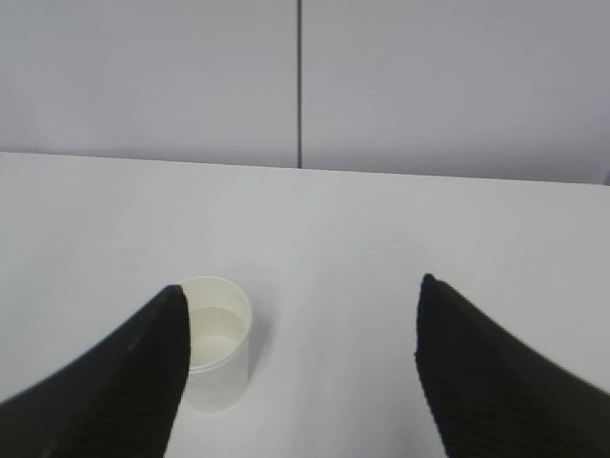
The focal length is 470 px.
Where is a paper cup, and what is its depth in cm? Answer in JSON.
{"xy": [216, 342], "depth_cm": 38.1}
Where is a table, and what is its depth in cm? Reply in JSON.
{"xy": [381, 230], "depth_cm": 50.3}
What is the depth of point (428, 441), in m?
0.34
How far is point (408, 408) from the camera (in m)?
0.36
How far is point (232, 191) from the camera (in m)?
0.55
